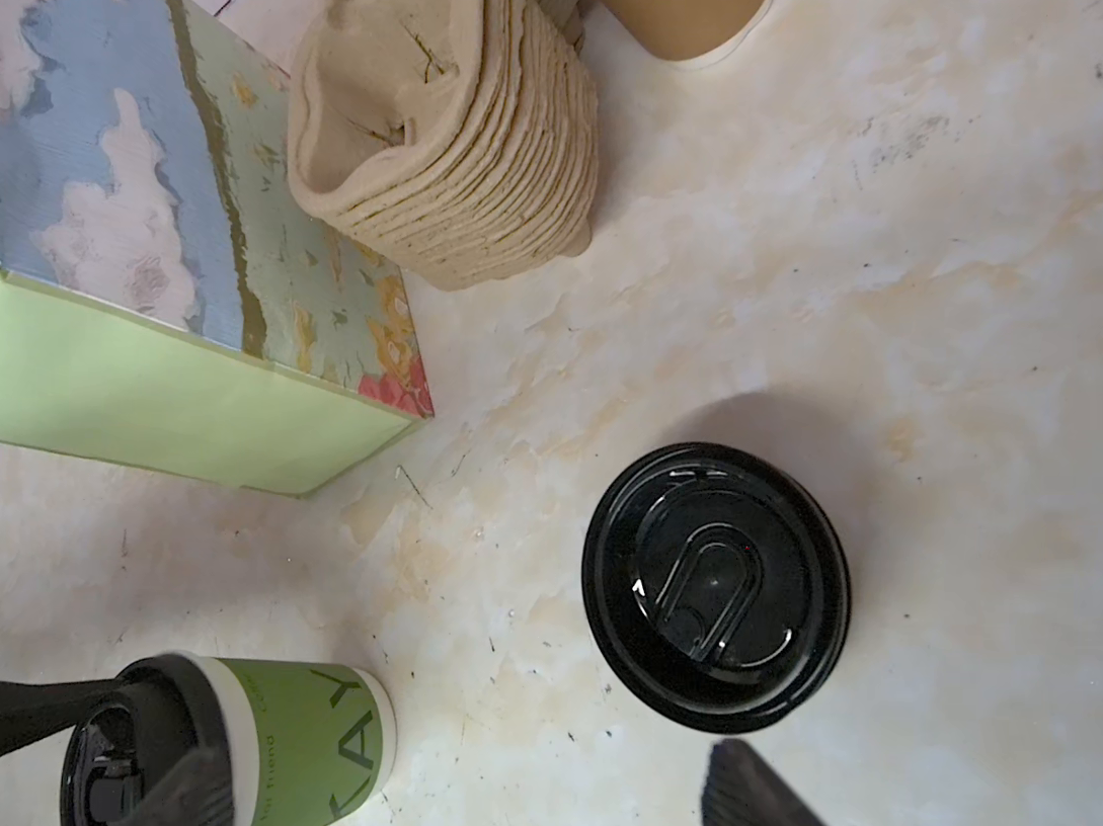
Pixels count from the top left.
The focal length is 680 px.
Looking at the black lid at column 716, row 567, how wide is it?
0.090m
How far into the scene is the black lid at column 716, row 567, counting from the camera?
0.248m
